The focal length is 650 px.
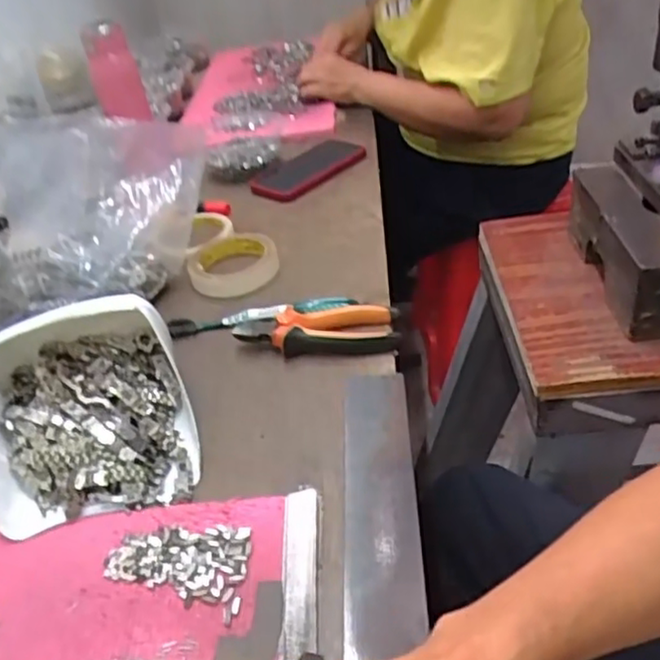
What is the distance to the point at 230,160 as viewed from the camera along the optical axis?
928 millimetres

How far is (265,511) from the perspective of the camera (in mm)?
447

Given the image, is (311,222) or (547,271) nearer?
(547,271)

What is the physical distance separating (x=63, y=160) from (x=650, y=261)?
574 mm

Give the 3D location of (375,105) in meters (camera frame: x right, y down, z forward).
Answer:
(0.079, -0.391, 1.140)

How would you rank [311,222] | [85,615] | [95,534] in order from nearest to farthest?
[85,615]
[95,534]
[311,222]

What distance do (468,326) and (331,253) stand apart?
11.09 inches

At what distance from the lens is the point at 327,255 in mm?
735

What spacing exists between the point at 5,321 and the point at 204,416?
0.197 metres

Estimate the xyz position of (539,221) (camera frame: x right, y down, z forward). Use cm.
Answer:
(25.2, -13.1, 78.9)

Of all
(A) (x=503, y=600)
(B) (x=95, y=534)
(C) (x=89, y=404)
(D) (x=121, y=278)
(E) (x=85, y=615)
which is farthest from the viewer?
(D) (x=121, y=278)

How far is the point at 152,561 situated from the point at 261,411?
153 mm

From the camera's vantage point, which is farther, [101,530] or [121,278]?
[121,278]

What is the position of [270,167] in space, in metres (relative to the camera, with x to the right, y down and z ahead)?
(-0.083, -0.230, 0.925)

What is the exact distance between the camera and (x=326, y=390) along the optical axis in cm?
54.2

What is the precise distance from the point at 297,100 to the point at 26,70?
44.0 centimetres

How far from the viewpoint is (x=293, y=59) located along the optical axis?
1.411 m

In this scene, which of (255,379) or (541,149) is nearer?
(255,379)

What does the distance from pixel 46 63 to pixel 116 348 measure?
0.858 meters

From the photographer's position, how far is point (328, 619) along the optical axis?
394mm

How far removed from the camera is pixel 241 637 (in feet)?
1.247

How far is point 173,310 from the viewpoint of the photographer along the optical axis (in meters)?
0.715

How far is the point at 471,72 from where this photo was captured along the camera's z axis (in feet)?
3.586
